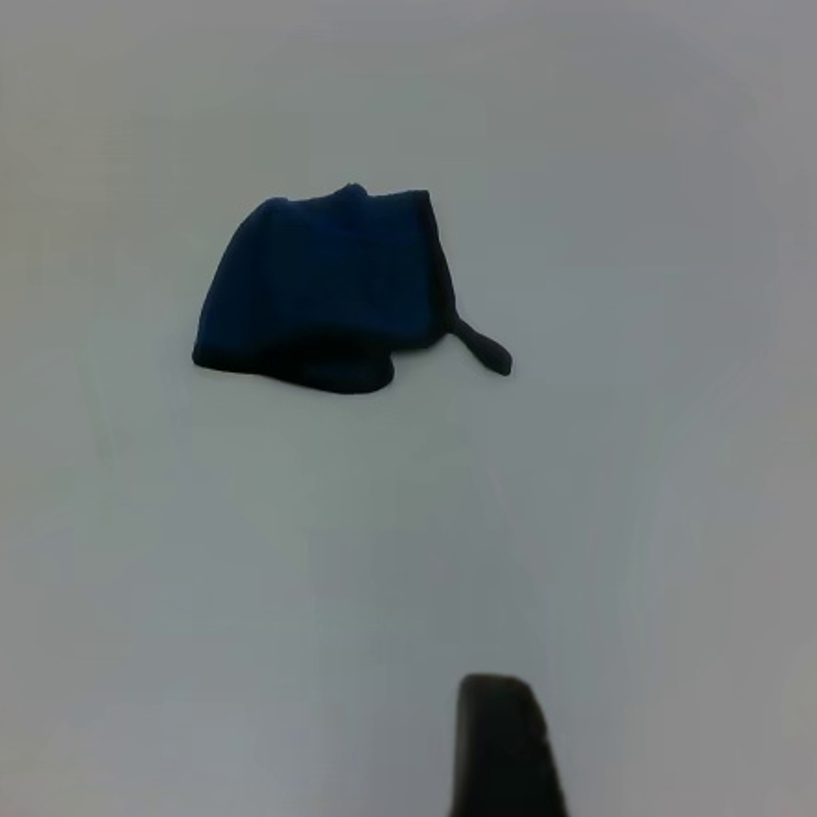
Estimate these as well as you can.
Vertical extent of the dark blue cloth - 0.7 inches.
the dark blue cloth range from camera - 23.4 inches.
